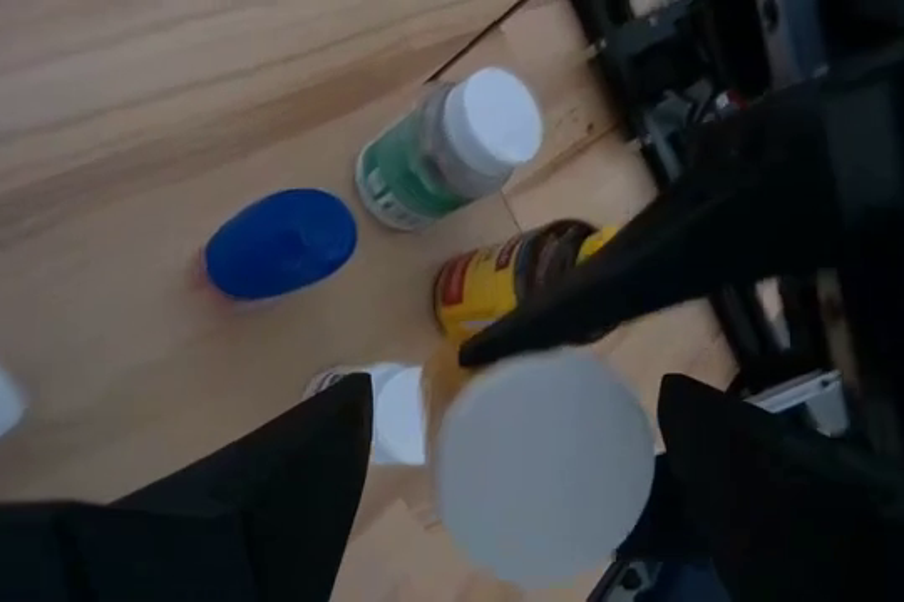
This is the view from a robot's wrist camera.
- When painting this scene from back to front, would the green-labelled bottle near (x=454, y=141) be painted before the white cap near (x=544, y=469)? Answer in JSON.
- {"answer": "yes"}
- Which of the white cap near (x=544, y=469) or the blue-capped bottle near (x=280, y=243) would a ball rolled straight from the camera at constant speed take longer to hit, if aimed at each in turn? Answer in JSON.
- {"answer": "the blue-capped bottle"}
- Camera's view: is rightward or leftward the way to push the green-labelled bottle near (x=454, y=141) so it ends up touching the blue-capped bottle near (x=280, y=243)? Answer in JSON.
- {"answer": "leftward"}
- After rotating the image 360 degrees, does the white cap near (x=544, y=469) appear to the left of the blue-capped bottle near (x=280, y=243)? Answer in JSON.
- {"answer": "no"}
